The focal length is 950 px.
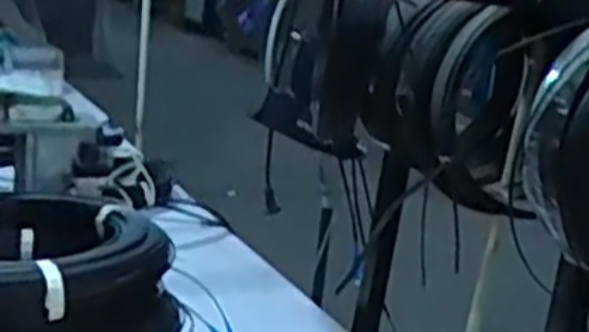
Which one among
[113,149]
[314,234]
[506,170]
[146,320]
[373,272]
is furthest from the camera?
[314,234]

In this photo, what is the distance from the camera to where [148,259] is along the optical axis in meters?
0.99

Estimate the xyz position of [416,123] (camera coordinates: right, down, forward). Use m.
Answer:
(0.161, -0.057, 1.254)

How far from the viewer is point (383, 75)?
1.26 m

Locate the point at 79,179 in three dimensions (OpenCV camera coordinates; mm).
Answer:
(-434, 28, 1971)

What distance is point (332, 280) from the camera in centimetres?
286.0

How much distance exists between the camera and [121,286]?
962 mm

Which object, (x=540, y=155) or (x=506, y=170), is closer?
(x=540, y=155)

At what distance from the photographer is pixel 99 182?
1.97 metres

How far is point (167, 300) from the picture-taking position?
3.555 ft

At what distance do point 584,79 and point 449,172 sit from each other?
271 millimetres

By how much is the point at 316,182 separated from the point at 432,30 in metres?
1.74

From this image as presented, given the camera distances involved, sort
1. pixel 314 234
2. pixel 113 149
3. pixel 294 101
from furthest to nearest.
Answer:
pixel 314 234, pixel 113 149, pixel 294 101

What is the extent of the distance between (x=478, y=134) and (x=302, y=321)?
454 millimetres

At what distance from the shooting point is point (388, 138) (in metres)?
1.42

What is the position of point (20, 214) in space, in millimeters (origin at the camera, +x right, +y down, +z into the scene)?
(-350, 63, 1252)

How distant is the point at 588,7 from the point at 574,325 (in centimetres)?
39.6

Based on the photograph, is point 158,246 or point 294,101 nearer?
point 158,246

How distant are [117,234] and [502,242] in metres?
0.55

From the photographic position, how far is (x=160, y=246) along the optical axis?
1020 mm

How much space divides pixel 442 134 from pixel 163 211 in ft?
3.25

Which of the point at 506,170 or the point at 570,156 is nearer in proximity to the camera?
the point at 570,156

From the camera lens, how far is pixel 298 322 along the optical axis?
5.237 ft
